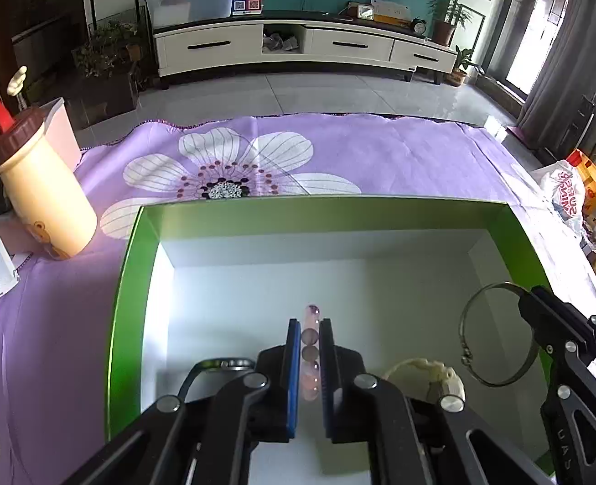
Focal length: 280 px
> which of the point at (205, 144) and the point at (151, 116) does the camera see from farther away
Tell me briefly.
Probably the point at (151, 116).
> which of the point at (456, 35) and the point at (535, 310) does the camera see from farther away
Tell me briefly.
Probably the point at (456, 35).
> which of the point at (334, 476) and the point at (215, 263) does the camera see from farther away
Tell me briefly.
Probably the point at (215, 263).
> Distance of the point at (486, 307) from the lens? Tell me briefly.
I'd say 20.4 cm.
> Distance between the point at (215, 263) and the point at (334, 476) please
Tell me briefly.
17.4 cm
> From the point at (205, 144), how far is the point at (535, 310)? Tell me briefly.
Straight line: 35.1 cm.
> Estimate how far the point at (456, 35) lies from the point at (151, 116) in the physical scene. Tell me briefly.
Straight line: 234.9 cm.
